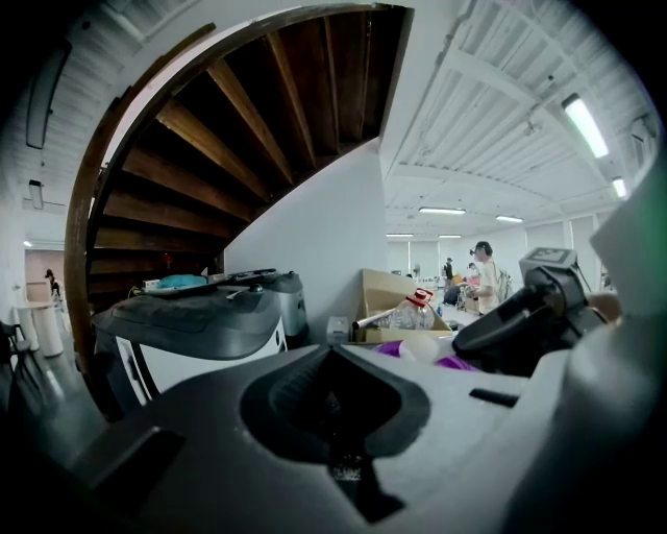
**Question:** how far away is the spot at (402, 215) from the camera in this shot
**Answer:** Somewhere near 151.4 inches.

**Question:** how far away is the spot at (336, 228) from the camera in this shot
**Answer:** Somewhere near 57.9 inches.

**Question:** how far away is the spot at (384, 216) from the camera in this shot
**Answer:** Somewhere near 58.2 inches.

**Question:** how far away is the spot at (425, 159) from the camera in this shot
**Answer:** Somewhere near 70.0 inches.

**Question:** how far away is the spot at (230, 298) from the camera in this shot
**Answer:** Somewhere near 15.8 inches.

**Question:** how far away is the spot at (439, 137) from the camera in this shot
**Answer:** Somewhere near 51.2 inches.

